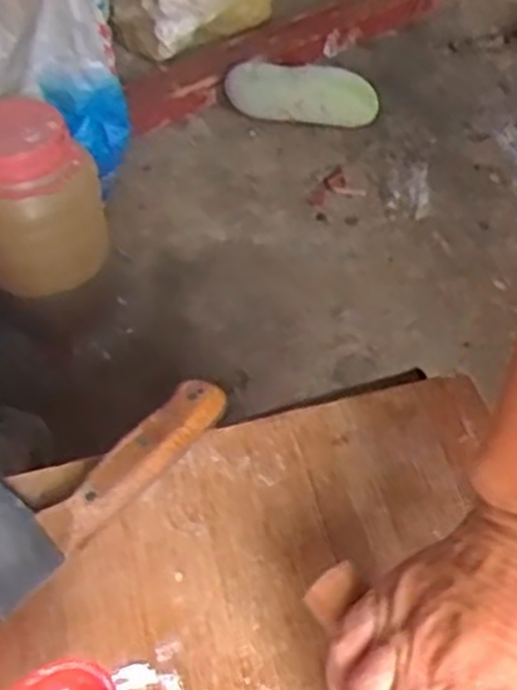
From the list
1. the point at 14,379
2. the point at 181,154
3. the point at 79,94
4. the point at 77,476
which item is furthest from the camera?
the point at 181,154

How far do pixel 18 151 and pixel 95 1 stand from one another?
0.287 m

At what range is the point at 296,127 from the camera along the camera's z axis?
5.018 feet

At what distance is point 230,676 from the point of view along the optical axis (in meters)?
0.408

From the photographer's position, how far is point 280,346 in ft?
3.915

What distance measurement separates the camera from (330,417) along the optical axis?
0.501 m

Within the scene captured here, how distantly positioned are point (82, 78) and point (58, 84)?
3.4 cm

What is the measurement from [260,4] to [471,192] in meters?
0.608

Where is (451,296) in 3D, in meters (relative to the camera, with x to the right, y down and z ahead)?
(0.282, -0.071, 1.277)

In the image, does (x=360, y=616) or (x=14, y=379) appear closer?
(x=360, y=616)

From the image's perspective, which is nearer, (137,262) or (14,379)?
(14,379)

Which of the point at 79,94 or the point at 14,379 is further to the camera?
the point at 79,94

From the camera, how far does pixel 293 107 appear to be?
1518mm

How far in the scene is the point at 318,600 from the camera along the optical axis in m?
0.376

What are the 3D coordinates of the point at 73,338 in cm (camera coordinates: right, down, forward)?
(-24.7, -0.9, 118.4)

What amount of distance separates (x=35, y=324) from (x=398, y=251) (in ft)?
1.798

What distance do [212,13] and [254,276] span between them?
649 millimetres

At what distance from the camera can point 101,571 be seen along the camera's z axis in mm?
449

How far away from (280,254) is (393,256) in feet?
0.564

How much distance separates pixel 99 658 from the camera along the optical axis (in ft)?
1.389

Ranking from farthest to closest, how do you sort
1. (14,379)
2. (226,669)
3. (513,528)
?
(14,379) > (226,669) > (513,528)

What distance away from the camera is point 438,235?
4.497 feet

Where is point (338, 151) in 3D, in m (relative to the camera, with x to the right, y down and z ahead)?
(0.136, -0.331, 1.503)
